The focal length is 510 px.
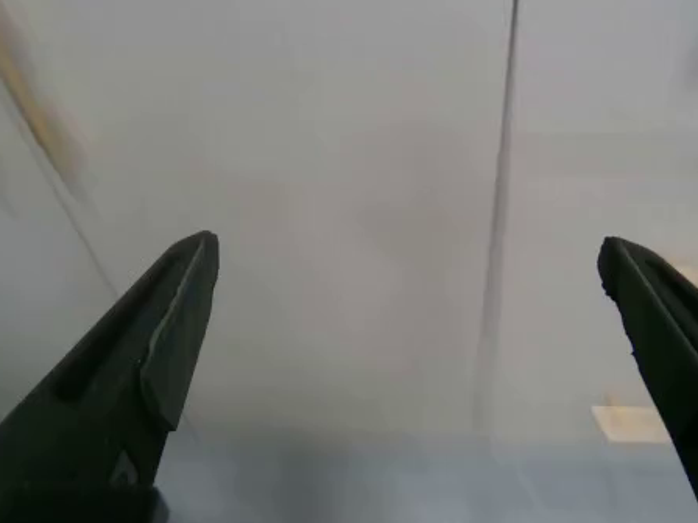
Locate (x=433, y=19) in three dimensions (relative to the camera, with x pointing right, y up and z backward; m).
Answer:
(0.061, 0.172, -0.359)

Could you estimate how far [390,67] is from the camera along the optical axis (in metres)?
0.389

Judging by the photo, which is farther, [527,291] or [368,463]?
[368,463]

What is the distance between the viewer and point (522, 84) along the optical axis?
15.09 inches

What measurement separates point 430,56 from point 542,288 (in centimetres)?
28.9

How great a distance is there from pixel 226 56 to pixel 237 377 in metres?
0.473

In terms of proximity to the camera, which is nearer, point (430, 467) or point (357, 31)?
point (357, 31)

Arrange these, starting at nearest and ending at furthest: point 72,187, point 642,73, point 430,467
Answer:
1. point 642,73
2. point 72,187
3. point 430,467

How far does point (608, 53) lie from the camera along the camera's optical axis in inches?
14.11

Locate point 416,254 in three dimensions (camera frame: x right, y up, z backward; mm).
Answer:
(72, 7, -531)

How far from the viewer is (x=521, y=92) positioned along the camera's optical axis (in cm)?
38.9

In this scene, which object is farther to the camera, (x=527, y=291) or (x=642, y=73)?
(x=527, y=291)

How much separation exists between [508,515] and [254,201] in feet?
1.779

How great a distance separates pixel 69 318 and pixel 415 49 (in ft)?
1.755

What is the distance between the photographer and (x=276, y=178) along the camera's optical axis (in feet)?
1.565

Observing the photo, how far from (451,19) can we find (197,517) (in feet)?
2.281

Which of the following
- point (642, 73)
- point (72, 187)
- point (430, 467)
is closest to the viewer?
point (642, 73)

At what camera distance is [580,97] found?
0.385 m

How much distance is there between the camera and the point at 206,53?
1.277ft

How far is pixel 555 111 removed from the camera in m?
0.396

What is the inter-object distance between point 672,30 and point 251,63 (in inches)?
11.95

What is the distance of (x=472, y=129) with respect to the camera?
41.9cm

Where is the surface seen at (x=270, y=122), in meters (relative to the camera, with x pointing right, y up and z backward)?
(-0.065, 0.117, -0.433)
